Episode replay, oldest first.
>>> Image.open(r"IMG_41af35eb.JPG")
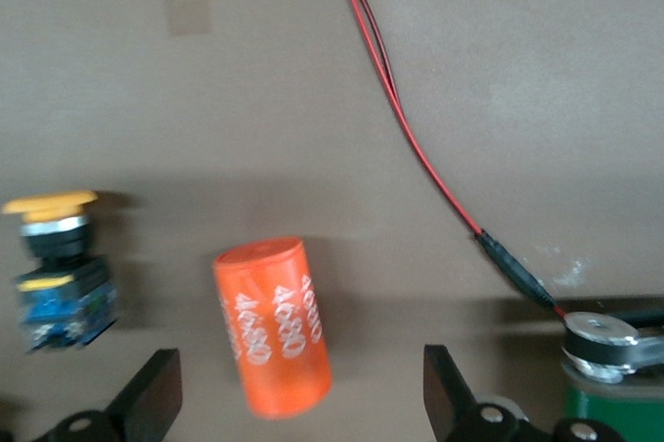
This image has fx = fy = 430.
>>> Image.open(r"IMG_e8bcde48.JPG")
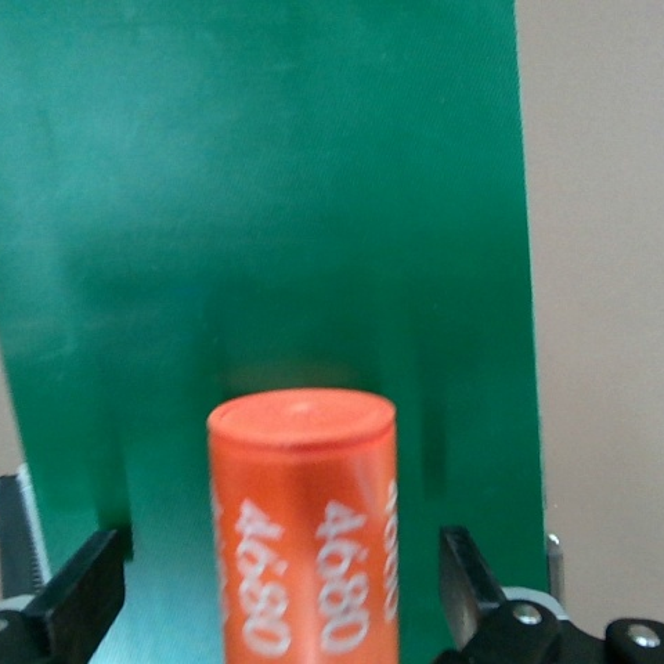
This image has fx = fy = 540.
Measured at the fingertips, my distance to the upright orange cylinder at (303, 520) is 52 mm.
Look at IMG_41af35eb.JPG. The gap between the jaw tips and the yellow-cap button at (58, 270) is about 138 mm.
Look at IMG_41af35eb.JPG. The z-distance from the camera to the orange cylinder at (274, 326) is 206 mm.
